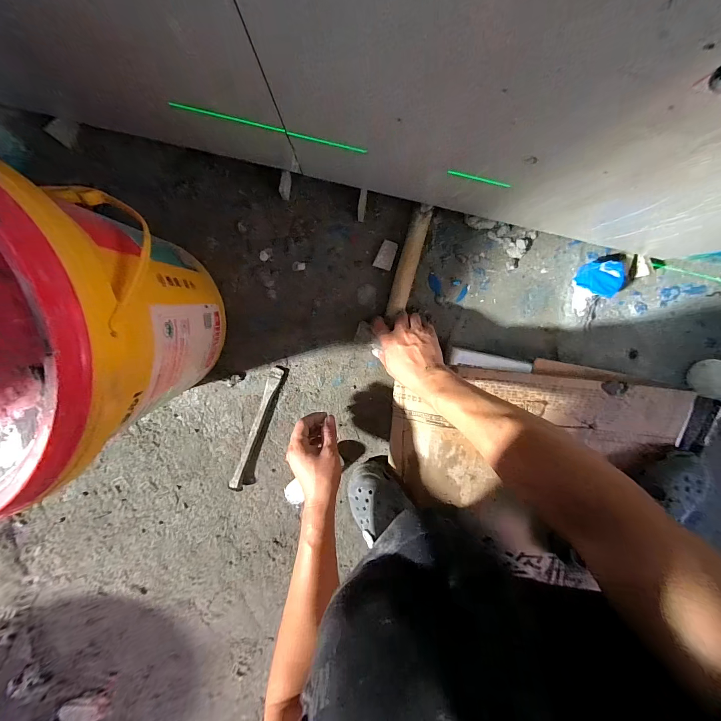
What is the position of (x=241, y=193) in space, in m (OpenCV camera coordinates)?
(-0.196, -0.275, 0.521)

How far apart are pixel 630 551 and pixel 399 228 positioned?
1.582ft

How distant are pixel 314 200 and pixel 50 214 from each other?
1.197 feet

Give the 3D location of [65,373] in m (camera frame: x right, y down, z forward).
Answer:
(-0.210, 0.009, 0.225)

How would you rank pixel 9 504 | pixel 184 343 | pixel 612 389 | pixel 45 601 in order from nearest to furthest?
pixel 9 504 < pixel 184 343 < pixel 612 389 < pixel 45 601

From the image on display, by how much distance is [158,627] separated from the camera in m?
0.659

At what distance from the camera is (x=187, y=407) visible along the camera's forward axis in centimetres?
58.1

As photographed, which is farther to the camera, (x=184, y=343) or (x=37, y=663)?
(x=37, y=663)

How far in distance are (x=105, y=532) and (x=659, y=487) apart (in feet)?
3.218

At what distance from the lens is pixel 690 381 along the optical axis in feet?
1.912

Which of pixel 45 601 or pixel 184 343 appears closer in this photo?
pixel 184 343

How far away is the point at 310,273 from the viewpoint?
545 millimetres

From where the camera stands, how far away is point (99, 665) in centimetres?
66.5

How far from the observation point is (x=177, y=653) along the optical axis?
65.6 cm

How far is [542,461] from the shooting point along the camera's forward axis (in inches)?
12.25

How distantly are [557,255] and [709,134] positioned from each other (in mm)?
316

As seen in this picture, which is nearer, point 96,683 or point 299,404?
point 299,404

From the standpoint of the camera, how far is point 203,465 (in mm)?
597

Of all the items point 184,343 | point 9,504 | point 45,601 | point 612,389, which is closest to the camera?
point 9,504

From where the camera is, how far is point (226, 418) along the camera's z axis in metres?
0.590

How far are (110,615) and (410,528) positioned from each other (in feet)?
2.616

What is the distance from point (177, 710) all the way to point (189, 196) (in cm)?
104.2

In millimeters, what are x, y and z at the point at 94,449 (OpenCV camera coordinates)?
(-237, 79, 281)
